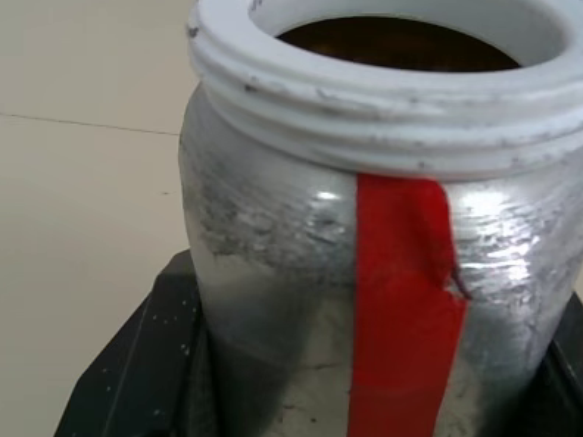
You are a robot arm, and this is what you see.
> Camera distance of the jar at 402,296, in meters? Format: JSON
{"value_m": 0.054}
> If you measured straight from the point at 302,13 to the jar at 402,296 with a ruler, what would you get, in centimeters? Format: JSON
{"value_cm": 3.5}
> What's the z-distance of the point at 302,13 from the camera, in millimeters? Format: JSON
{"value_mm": 68}
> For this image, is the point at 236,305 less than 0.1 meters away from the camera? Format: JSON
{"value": true}
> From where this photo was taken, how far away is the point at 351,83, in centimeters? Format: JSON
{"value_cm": 5.0}
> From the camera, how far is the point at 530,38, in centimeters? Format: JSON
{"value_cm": 6.4}
